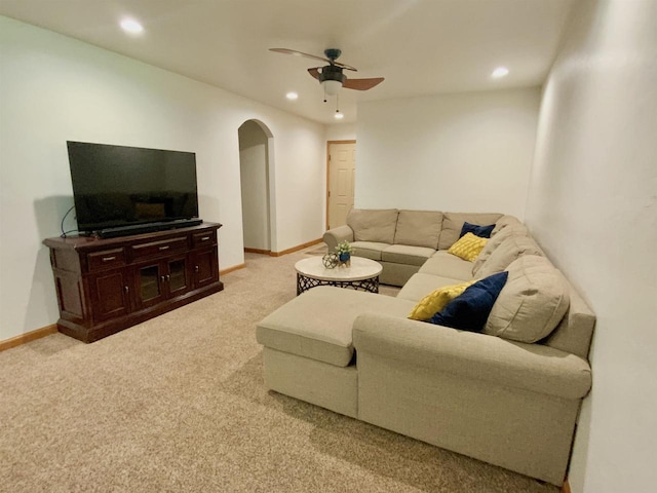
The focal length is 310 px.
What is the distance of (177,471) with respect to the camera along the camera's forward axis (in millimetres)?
1451

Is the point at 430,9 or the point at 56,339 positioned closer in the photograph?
the point at 430,9

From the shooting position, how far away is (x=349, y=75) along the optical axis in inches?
137

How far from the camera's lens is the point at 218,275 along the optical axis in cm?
383

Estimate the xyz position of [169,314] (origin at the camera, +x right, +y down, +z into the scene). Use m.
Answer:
(-1.59, 0.68, 3.14)

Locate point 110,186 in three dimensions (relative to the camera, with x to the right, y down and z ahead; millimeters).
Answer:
(-1960, -540, 2826)

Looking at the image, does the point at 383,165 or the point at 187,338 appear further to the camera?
the point at 383,165

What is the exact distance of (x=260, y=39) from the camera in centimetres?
266

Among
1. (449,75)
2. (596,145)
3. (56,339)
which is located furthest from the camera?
(449,75)

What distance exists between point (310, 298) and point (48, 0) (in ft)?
8.68

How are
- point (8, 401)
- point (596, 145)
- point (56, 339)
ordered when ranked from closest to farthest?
1. point (596, 145)
2. point (8, 401)
3. point (56, 339)

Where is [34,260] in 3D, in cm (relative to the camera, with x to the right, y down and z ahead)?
(-246, 12, 263)

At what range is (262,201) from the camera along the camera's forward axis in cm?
561

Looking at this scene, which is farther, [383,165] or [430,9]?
[383,165]

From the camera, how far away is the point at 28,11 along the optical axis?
7.37ft

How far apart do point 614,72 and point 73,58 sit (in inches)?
149

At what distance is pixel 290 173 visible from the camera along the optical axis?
5668 mm

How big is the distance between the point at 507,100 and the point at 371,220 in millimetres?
2342

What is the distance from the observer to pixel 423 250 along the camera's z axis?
13.3 feet

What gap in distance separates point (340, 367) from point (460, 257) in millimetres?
2495

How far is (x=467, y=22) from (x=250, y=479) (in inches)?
125

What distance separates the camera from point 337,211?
22.9 feet

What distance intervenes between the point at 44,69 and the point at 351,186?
5.05 meters
